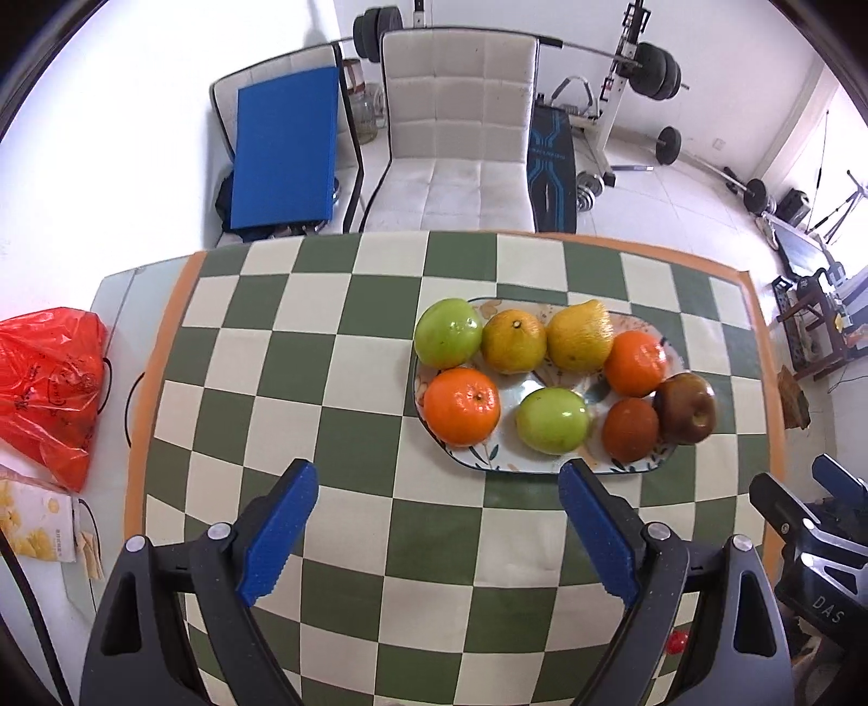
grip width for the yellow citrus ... 5.3 cm.
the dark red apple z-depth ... 21.3 cm.
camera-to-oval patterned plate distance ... 25.6 cm.
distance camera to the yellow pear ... 25.1 cm.
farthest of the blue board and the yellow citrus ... The blue board.
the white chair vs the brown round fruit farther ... The white chair.
